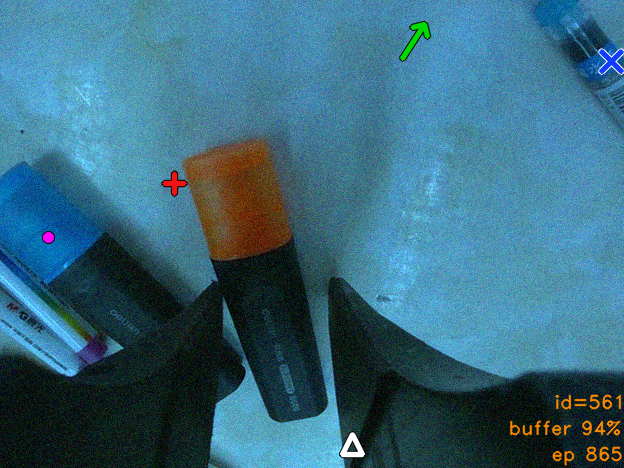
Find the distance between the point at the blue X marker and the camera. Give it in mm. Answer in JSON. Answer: {"value_mm": 123}
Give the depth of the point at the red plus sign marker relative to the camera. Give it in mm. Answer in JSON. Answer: {"value_mm": 136}
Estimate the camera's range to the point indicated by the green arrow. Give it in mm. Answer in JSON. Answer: {"value_mm": 123}
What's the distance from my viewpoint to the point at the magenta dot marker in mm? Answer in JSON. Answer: {"value_mm": 123}
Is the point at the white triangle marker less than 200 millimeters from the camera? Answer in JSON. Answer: {"value": true}
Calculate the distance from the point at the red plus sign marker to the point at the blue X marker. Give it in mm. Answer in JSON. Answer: {"value_mm": 132}
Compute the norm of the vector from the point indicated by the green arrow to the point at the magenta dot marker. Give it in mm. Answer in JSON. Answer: {"value_mm": 129}
